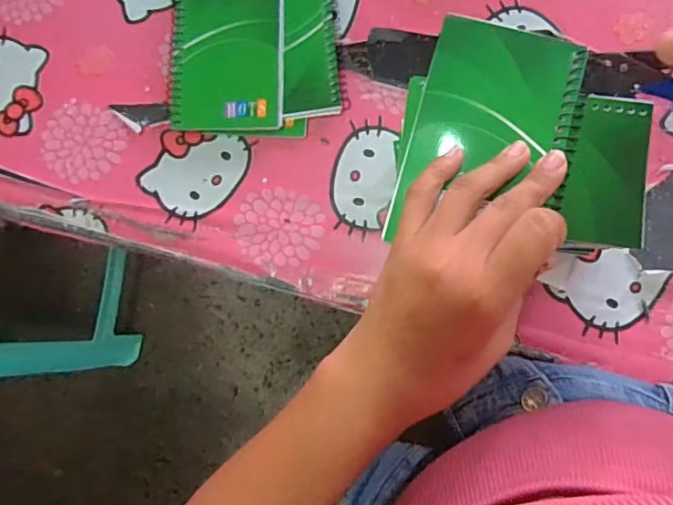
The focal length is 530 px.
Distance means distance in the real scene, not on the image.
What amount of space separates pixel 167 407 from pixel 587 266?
3.914ft

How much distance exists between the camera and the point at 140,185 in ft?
1.423

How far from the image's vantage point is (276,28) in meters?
0.403

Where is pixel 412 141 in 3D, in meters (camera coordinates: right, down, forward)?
(0.042, -0.060, 0.281)

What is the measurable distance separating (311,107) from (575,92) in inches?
7.95

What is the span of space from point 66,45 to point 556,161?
0.402 metres

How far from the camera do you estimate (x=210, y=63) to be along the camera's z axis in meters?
0.407

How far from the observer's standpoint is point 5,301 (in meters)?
1.449

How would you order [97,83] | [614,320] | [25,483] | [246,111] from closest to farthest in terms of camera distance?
1. [614,320]
2. [246,111]
3. [97,83]
4. [25,483]

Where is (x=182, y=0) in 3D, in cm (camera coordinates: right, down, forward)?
(-11.7, -19.5, 41.7)

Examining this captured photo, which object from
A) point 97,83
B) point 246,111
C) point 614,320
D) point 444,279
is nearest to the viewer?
point 444,279

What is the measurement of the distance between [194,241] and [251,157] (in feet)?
0.250

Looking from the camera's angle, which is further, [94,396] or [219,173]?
[94,396]

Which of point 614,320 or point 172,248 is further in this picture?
point 172,248

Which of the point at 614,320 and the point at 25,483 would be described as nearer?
the point at 614,320

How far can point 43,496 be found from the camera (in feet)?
4.631

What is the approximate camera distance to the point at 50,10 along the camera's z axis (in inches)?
18.04

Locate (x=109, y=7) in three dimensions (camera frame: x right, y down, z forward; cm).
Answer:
(-18.0, -19.8, 44.5)

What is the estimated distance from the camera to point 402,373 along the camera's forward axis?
239 millimetres

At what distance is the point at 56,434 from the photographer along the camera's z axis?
1.394m

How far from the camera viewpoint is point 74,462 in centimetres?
142.0

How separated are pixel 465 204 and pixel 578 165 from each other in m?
0.075

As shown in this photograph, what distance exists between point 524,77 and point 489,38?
1.15 inches
